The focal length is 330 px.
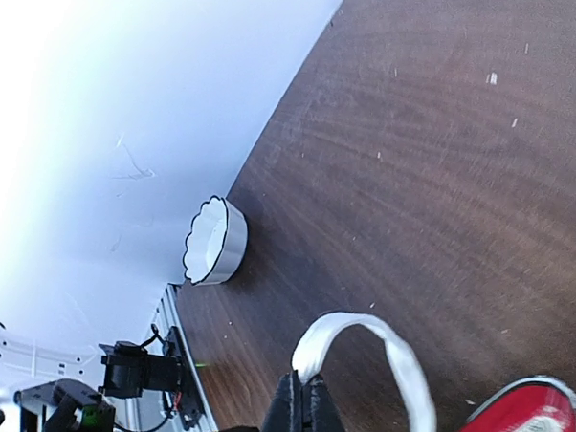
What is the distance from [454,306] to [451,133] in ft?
0.502

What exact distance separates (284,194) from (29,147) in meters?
0.457

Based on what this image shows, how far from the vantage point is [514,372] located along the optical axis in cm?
16.2

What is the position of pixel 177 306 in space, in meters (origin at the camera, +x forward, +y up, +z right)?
(0.597, -0.177, -0.217)

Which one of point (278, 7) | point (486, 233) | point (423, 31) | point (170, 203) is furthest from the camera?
point (170, 203)

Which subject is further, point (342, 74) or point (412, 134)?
point (342, 74)

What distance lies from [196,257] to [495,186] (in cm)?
43.5

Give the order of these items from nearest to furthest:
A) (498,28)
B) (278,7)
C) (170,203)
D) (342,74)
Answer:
(498,28), (342,74), (278,7), (170,203)

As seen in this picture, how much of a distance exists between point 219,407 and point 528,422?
0.398 meters

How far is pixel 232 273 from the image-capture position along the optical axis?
1.542 feet

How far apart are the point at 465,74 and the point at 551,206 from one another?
0.528ft

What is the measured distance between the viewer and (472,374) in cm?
18.5

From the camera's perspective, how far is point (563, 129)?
179 millimetres

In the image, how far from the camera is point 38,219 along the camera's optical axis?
1.621ft

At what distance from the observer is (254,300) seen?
1.341 feet

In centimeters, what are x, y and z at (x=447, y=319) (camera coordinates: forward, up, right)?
(21.6, -7.9, 11.9)

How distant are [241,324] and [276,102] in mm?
390

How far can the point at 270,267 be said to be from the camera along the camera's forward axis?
0.406 meters

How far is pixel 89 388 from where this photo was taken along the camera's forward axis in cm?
21.4

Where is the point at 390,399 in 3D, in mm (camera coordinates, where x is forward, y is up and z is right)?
(225, -150, 82)

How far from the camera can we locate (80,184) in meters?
0.507

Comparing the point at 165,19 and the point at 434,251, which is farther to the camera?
the point at 165,19

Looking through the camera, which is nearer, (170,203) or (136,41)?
(136,41)
